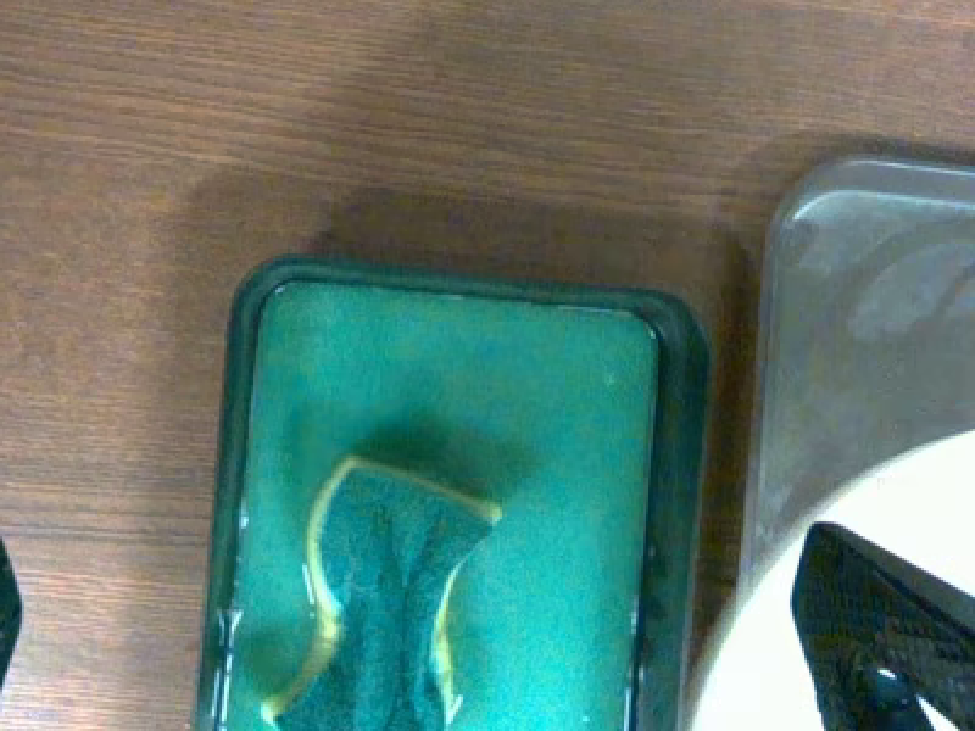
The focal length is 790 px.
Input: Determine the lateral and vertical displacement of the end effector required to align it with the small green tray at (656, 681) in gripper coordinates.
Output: You'd move 101 millimetres right and 212 millimetres down.
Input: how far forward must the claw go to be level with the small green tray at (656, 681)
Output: About 150 millimetres, forward only.
